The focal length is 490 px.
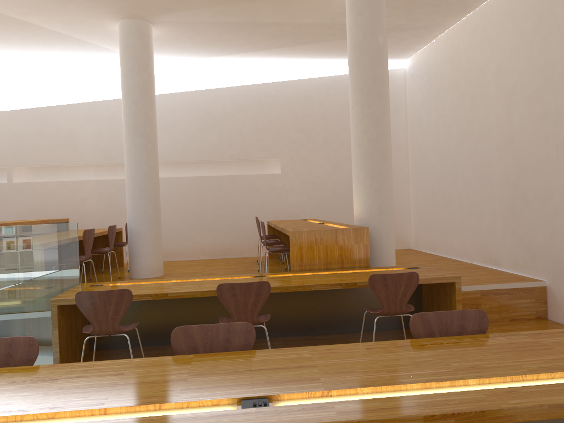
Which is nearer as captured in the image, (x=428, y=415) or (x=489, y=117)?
(x=428, y=415)

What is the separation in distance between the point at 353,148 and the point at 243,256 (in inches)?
141

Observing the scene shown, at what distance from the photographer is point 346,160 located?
27.4ft

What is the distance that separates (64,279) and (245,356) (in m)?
2.58

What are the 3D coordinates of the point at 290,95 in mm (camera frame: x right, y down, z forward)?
(144, -1964, 8237)

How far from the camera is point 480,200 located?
19.9 feet

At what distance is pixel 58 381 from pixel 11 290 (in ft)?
5.53

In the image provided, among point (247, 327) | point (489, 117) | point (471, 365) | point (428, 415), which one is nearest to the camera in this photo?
point (428, 415)

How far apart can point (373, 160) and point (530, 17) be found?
6.90ft

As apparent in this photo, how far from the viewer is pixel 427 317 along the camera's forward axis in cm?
233

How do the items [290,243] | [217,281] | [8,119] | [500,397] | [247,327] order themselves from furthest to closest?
[8,119] → [290,243] → [217,281] → [247,327] → [500,397]

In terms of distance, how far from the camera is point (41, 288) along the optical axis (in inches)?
143

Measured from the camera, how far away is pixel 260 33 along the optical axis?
6.71 m

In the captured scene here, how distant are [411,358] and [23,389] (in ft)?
4.82

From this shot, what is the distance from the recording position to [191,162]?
8.30 meters

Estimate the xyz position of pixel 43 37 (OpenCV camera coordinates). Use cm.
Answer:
(-332, -242, 679)

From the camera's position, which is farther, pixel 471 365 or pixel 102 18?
pixel 102 18

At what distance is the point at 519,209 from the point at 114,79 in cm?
639

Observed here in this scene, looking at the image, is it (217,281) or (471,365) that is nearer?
(471,365)

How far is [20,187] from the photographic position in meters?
7.83

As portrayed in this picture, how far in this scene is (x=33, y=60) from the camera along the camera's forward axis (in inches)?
299

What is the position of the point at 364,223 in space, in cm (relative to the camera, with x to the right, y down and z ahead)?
(87, 12, 514)

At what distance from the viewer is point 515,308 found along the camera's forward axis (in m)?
4.79
